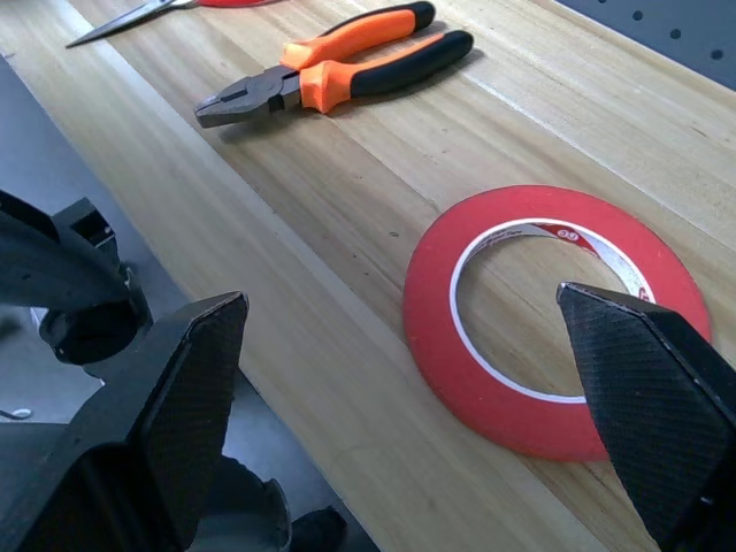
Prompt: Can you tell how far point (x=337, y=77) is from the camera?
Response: ~24.4 cm

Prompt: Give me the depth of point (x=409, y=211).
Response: ~21.9 cm

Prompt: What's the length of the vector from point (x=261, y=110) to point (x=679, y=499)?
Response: ~23.0 cm

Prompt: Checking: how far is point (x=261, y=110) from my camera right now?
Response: ~23.6 cm

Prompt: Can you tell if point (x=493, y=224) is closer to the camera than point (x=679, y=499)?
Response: No

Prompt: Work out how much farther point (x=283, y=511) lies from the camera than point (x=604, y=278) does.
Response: ~20.9 cm

